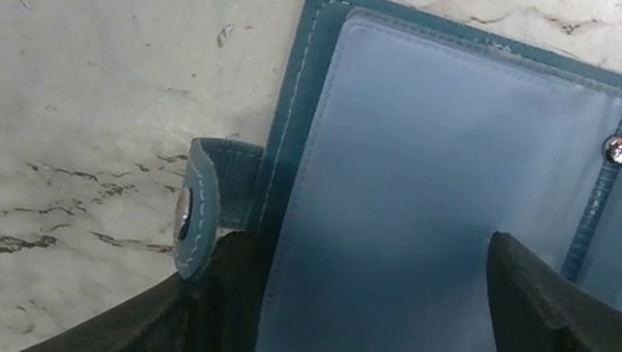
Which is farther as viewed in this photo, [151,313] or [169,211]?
[169,211]

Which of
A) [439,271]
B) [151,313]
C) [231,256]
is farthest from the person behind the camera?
[439,271]

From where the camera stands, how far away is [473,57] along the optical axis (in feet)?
0.456

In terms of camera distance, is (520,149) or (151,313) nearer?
(151,313)

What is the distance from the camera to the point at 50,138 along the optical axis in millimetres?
161

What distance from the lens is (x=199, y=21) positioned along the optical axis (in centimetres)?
14.8

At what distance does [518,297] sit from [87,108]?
10.9cm

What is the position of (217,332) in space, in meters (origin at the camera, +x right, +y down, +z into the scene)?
(-0.016, 0.027, 0.111)

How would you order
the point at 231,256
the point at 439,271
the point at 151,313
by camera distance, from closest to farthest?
the point at 151,313
the point at 231,256
the point at 439,271

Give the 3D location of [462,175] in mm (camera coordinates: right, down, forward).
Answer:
(36, 0, 144)

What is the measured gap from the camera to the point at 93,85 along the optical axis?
156mm

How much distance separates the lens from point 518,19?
0.137 meters

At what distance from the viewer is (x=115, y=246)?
16.5cm

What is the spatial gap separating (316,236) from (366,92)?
0.036 metres

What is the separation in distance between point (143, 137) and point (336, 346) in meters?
0.069

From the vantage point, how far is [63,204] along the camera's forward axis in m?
0.164

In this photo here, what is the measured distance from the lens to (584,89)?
137mm

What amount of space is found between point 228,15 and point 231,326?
0.070 m

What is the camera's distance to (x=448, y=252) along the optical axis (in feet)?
0.485

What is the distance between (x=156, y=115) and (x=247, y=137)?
0.073 ft

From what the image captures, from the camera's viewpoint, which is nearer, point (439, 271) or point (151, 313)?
point (151, 313)

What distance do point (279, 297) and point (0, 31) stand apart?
9.0cm

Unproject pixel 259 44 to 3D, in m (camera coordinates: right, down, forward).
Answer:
(-0.011, -0.030, 0.148)
